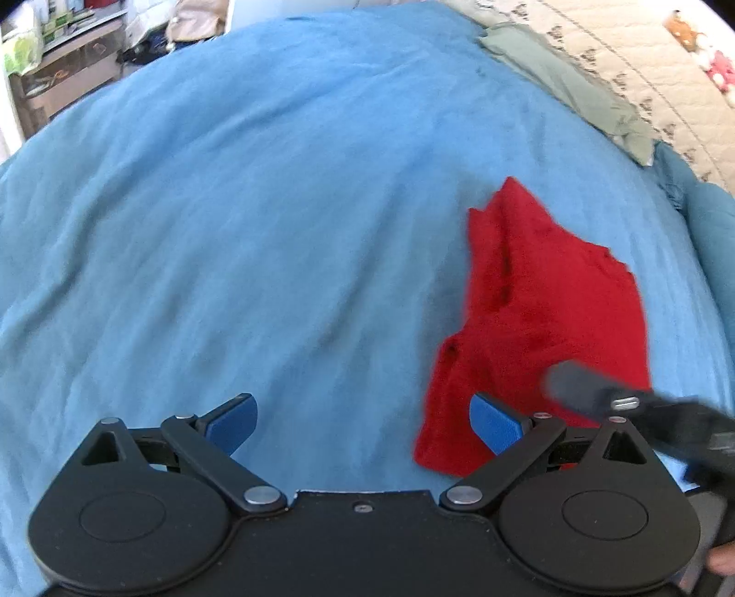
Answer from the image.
What's the distance to the blue bedspread at column 239, row 221 from the camera position in cm? Number only.
=> 19.9
Nearer to camera: the surface at column 363, row 214, or the green pillow at column 565, row 78?
=> surface at column 363, row 214
Estimate the camera's range to the surface at column 189, row 323. Use cm. Number only.
=> 16.1
Find the distance between the surface at column 352, row 299 and the camera. Use cm. Number only.
=> 20.2
Straight-line distance, the surface at column 442, row 307 to the blue bedspread at column 239, row 221 in cm? Number only.
=> 14.3
Which is closest to the camera between the surface at column 337, row 197 and the surface at column 456, row 507?
=> surface at column 456, row 507
